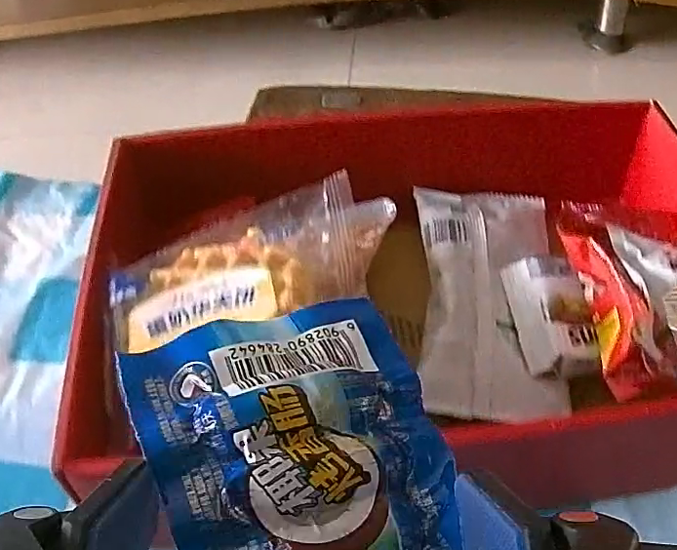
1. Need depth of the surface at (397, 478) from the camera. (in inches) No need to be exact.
I'd say 6 in.
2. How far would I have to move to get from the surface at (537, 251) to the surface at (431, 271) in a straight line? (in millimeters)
The distance is about 55 mm.
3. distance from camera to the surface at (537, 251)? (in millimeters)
I'd say 351 mm.
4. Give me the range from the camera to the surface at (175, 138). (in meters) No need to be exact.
I'd estimate 0.34 m.
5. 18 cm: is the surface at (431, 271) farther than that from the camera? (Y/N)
Y
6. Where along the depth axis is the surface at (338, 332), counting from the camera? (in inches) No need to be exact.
Approximately 7 in.
